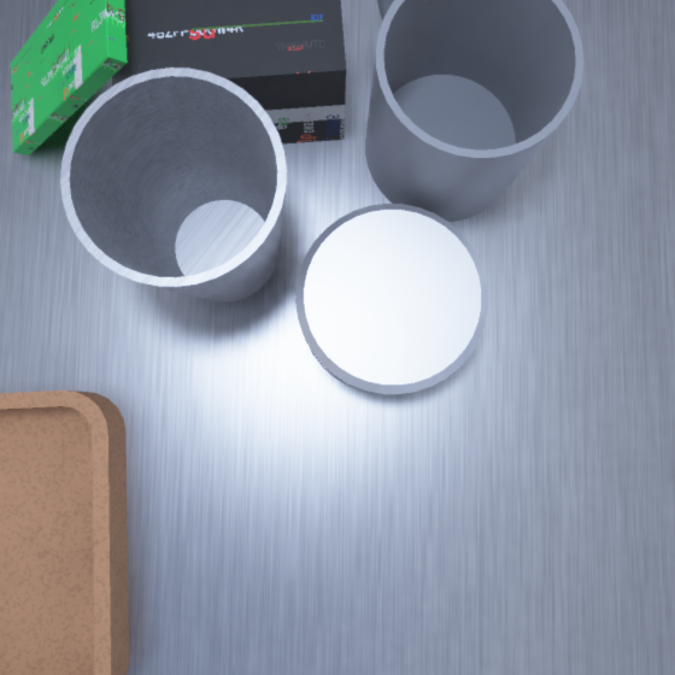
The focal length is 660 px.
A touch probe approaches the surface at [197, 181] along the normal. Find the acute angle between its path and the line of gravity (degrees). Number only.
84

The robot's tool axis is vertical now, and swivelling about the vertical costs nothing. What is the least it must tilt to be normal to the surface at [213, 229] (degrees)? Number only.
0

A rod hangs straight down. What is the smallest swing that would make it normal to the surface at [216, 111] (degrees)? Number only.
84

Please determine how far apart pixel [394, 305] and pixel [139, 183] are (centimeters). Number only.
12

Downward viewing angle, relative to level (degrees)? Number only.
84

